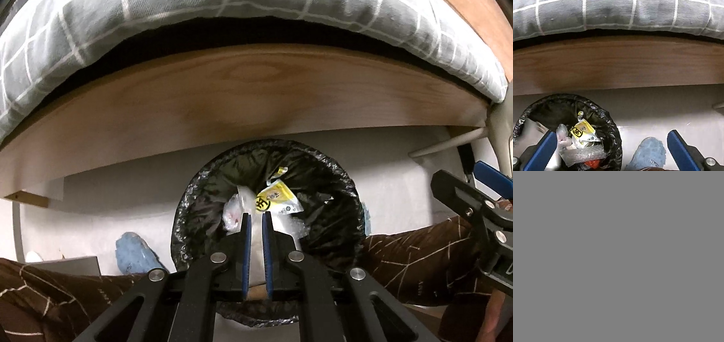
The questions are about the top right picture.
[INFO] the black liner at pixel (607, 150) depth estimate (cm): 31.8
[INFO] closer to viewer point (722, 134) vs the yellow packet at pixel (584, 131): yellow packet at pixel (584, 131)
[INFO] measured depth of point (533, 97) (cm): 57.4
